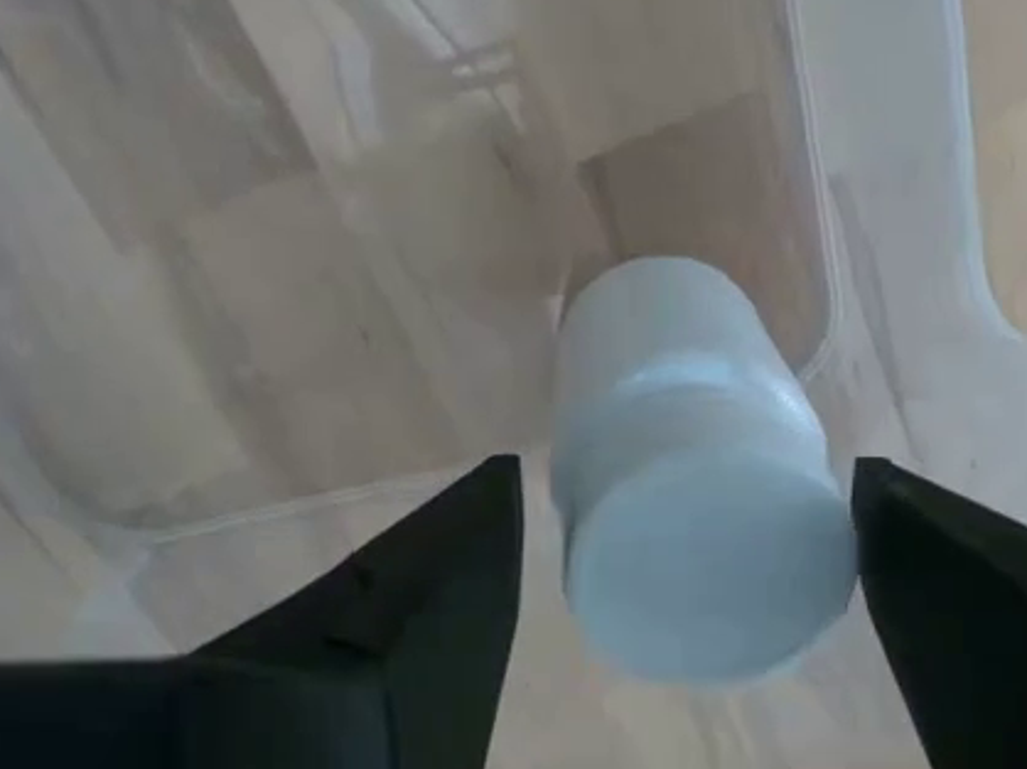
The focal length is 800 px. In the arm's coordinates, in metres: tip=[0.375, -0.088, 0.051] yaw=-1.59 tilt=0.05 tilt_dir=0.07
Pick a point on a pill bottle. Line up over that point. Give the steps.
Pill bottle: pixel (698, 470)
Where the gripper would land: (701, 487)
Offset right in the picture ≈ -0.002 m
Offset up in the picture ≈ 0.011 m
Picture right, in the arm's axes = (cos(yaw), sin(yaw)) = (cos(-1.59), sin(-1.59)) = (-0.019, -1.000)
Picture up, in the arm's axes = (-sin(yaw), cos(yaw)) = (1.000, -0.019)
Move = offset right × picture right + offset up × picture up = -0.002 × (-0.019, -1.000) + 0.011 × (1.000, -0.019) = (0.011, 0.002) m
Target = tip + move = (0.375, -0.088) + (0.011, 0.002) = (0.386, -0.086) m
Distance to move = √(0.011² + 0.002²) = 0.011 m
Already lined up (within 0.02 m)? 0.011 < 0.02, so yes
